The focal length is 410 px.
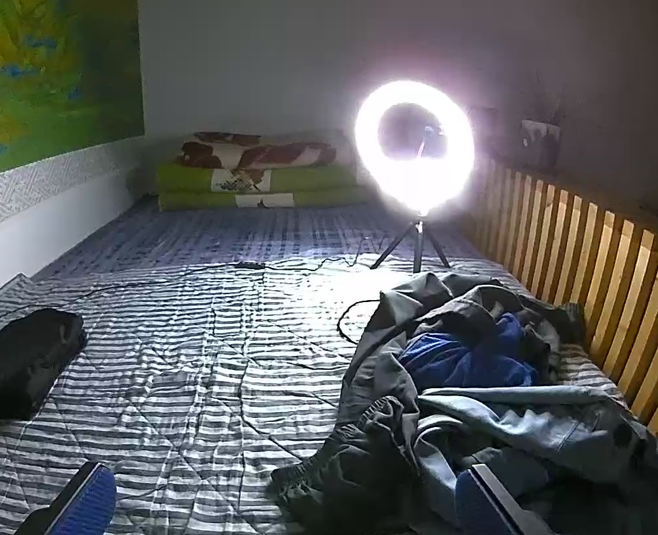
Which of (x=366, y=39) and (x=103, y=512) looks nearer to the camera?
(x=103, y=512)

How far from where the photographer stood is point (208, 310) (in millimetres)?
803

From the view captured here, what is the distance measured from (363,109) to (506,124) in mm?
675

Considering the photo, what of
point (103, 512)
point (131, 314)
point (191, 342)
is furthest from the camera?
point (131, 314)

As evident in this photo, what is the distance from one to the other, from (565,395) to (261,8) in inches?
82.30

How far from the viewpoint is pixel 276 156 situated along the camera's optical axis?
1654mm

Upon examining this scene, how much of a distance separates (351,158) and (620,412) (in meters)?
1.46

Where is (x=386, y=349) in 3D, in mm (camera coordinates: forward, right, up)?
(567, 83, -115)

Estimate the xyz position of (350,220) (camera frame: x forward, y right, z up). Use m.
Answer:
(1.473, 0.080, 0.174)

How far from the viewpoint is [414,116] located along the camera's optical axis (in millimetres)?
895

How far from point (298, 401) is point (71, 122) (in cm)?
133.6

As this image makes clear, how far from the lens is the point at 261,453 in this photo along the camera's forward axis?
455 millimetres

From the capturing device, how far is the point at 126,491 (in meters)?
0.38

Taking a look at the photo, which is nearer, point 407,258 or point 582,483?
point 582,483

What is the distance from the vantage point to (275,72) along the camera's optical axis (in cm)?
188.4

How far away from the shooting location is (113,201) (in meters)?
1.67

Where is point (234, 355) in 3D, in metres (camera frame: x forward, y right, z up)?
(0.653, -0.158, -0.146)

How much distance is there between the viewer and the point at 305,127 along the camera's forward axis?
199.7 centimetres

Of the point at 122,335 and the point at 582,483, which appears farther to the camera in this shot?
the point at 122,335

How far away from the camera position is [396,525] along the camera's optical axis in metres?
0.35

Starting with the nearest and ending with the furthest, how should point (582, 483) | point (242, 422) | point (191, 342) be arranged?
point (582, 483), point (242, 422), point (191, 342)

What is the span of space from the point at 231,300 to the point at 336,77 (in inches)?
59.37

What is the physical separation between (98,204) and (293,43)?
47.89 inches
